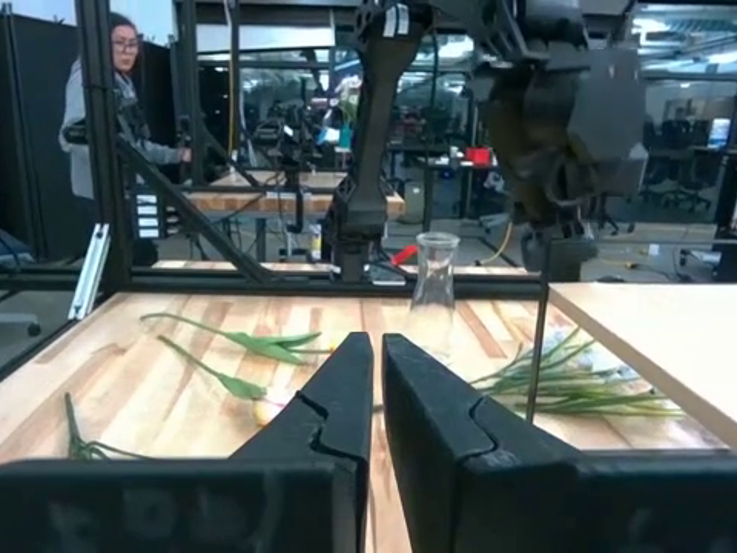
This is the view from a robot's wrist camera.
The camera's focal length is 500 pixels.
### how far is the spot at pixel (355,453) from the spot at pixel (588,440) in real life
about 446 mm

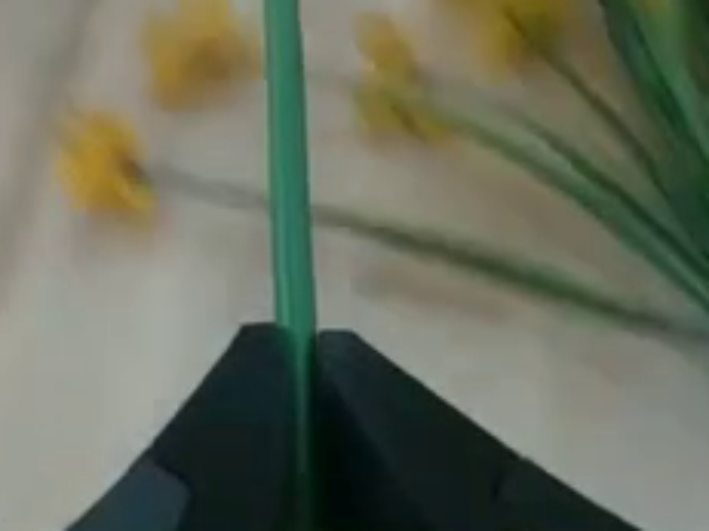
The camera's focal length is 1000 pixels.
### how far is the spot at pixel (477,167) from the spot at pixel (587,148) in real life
about 28 mm

